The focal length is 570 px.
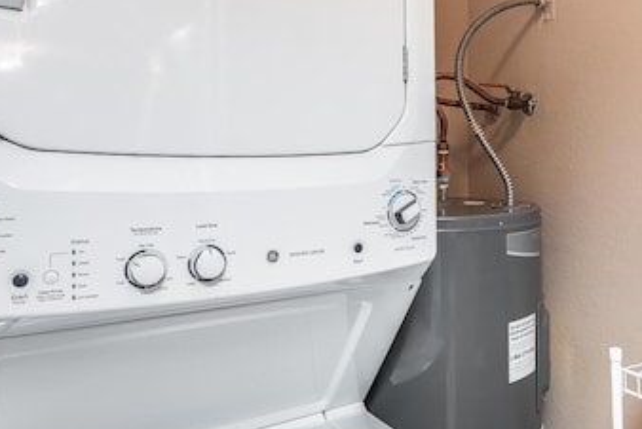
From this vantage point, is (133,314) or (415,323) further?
(415,323)

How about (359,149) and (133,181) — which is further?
(359,149)

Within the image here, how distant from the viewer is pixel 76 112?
86 centimetres

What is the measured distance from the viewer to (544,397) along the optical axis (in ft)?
5.04

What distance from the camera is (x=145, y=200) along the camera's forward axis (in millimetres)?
902

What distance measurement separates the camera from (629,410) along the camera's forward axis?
1.30 m

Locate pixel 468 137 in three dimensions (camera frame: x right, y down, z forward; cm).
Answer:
(52, -27, 194)

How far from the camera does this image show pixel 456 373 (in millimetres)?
1290

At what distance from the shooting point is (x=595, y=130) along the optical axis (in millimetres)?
1362

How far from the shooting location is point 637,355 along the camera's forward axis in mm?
1303

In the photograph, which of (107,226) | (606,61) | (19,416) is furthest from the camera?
(606,61)

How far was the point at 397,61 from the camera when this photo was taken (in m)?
1.09

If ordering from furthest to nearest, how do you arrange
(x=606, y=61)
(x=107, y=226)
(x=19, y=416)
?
(x=606, y=61) → (x=19, y=416) → (x=107, y=226)

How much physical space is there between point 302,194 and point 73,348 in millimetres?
426

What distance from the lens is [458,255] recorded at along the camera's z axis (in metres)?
1.27

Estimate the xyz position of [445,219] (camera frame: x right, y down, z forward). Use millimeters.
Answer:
(282, 10, 1266)

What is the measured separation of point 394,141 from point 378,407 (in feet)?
2.24

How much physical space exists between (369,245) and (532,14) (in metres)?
0.96

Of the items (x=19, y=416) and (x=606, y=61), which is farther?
(x=606, y=61)

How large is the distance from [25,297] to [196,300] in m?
0.21

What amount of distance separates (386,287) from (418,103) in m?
0.38

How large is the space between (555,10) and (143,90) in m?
1.13

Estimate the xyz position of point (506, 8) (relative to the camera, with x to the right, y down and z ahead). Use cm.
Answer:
(51, -57, 146)
